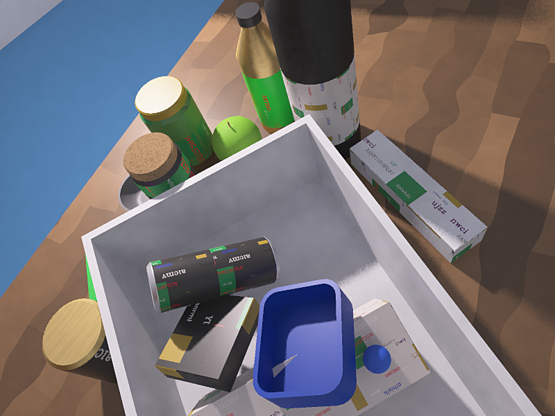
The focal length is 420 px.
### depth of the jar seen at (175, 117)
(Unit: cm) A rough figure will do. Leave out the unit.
57

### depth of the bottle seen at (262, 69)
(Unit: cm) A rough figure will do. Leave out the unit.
54

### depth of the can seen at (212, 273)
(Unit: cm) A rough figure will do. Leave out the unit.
43

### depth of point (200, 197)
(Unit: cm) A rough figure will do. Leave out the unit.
52

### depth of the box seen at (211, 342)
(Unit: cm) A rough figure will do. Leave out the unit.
41

